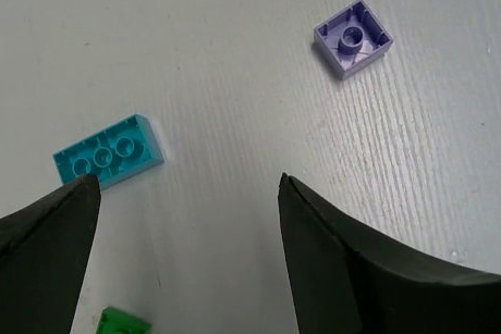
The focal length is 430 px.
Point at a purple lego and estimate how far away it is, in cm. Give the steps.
Position in the image: (352, 38)
Endpoints: (325, 58), (378, 21)
Size in pixels = √((378 − 325)² + (58 − 21)²) = 65 px
Physical size ≈ 3.5 cm
Distance from the camera = focal length × physical size / size in pixels = 430 × 3.5 / 65 = 23.2 cm
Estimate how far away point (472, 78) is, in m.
0.25
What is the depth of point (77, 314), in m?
0.28
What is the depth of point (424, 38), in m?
0.25
